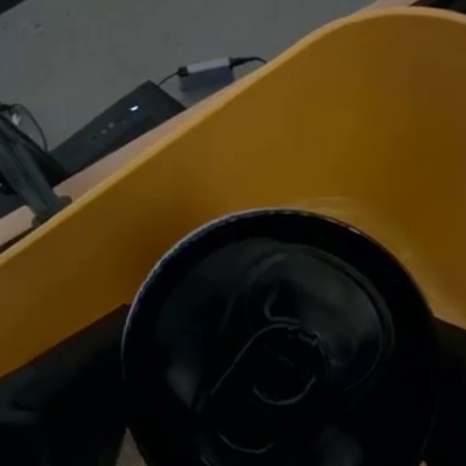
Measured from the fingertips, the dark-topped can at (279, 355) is 2.7 cm away.
